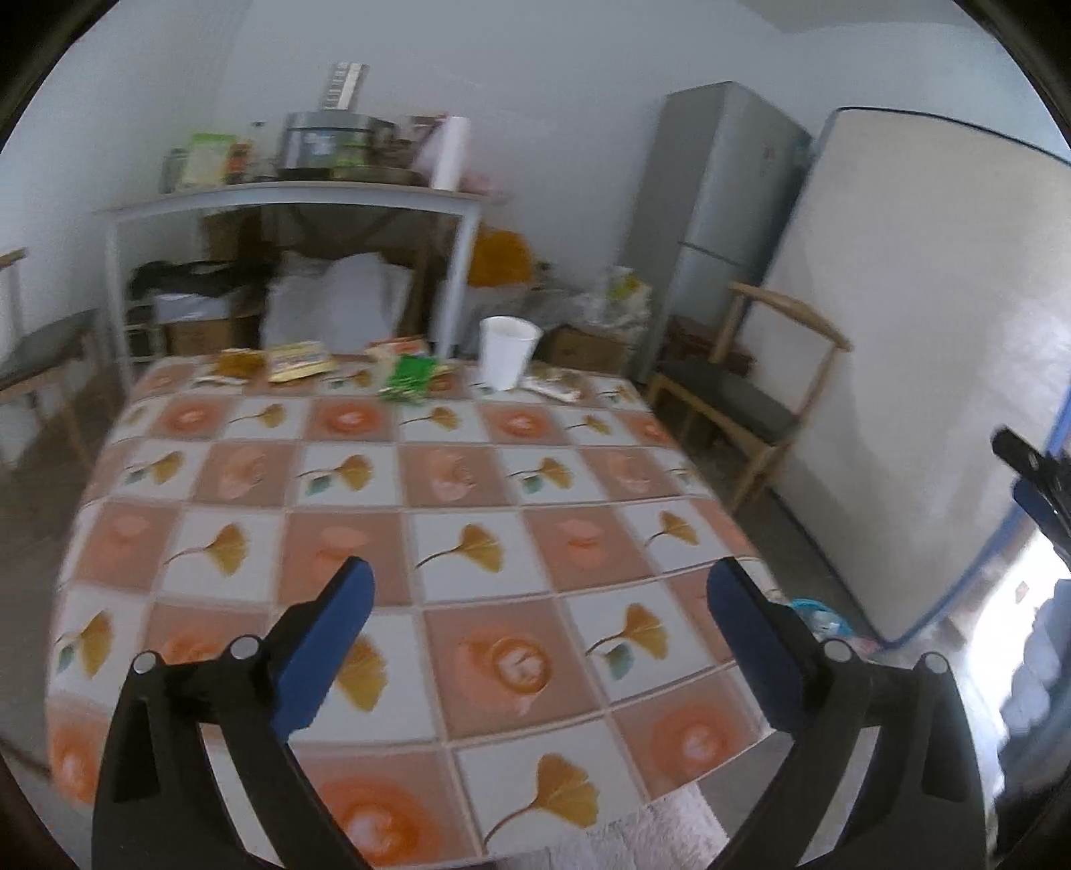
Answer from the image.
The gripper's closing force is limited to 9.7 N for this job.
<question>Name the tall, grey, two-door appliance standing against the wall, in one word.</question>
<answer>Refrigerator</answer>
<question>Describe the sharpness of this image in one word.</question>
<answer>Blurry</answer>
<question>Width of the matt white paper cup at 507,352 please.</question>
<answer>roughly 7.0 cm</answer>
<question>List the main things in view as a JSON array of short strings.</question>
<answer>["table with patterned cover", "white cup", "snack packets", "chairs", "refrigerator", "white side table", "cardboard boxes", "white panel with blue edge", "gripper jaws"]</answer>
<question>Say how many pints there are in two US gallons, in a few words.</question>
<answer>16 US pints</answer>
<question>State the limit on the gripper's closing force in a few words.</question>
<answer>9.7 N</answer>
